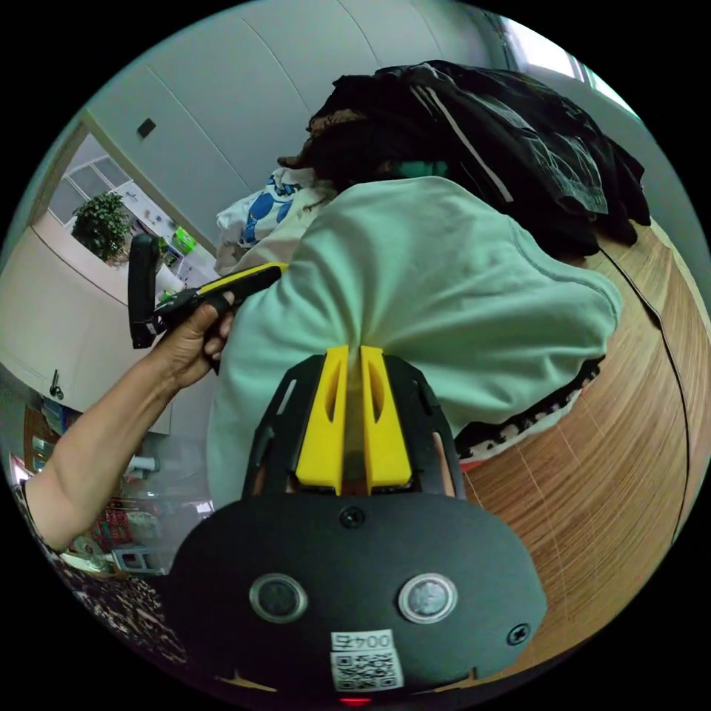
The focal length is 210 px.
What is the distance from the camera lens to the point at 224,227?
37.7 cm

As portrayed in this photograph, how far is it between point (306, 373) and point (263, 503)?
2.44 inches

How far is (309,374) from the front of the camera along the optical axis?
0.322ft

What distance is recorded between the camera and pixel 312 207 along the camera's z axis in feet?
1.060

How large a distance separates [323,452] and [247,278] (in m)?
0.179

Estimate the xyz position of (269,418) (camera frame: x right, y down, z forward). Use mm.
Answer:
(-35, 23, 77)

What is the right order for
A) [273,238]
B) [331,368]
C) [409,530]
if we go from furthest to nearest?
1. [273,238]
2. [331,368]
3. [409,530]

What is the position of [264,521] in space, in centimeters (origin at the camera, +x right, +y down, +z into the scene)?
(-2.5, 4.3, 4.2)

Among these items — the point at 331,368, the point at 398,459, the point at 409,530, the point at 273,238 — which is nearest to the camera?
the point at 409,530

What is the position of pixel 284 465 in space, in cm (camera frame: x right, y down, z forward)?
(-2.4, 3.5, 6.2)

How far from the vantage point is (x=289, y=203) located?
32.5 centimetres

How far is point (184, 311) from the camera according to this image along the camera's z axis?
0.141 metres

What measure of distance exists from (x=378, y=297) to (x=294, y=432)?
0.095 m

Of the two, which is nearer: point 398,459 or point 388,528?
point 388,528

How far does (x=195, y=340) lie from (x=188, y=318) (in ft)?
0.070

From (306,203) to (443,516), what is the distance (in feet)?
1.476

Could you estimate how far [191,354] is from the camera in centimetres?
15.7

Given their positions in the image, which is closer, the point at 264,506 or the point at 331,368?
the point at 264,506

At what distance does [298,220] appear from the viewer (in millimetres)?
293

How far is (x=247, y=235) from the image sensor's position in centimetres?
35.5

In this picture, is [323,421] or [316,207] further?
[316,207]

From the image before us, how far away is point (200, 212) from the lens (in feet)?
3.070

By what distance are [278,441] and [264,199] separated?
506 millimetres
